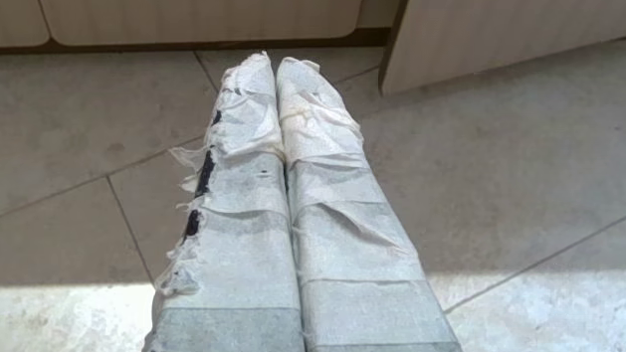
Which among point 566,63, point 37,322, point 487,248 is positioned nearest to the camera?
point 37,322

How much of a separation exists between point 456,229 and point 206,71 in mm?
407

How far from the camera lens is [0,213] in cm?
78.7

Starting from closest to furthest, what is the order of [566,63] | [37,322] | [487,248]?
[37,322] < [487,248] < [566,63]

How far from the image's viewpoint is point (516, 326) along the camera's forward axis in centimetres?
79.7

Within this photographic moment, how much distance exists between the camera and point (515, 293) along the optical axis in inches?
32.13

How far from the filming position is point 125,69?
0.92 metres

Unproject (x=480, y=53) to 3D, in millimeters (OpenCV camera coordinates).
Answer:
(232, -174, 940)

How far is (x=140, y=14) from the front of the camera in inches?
32.84

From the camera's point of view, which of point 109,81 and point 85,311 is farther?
point 109,81

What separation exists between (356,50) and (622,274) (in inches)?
17.81

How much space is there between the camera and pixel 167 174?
2.770 ft

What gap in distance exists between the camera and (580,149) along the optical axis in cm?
93.4

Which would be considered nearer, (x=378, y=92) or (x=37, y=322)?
(x=37, y=322)

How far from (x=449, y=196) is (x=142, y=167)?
1.319ft

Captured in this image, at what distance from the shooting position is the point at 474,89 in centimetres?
97.0

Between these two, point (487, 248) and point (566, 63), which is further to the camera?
point (566, 63)

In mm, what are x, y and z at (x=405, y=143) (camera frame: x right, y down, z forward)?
(123, -45, 908)

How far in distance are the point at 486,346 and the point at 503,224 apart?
0.16 meters

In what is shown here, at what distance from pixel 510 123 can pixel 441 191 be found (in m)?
0.16

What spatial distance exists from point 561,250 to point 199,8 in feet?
1.80

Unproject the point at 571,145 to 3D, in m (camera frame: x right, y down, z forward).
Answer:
(0.348, -0.043, 0.936)

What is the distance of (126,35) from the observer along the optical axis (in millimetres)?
872
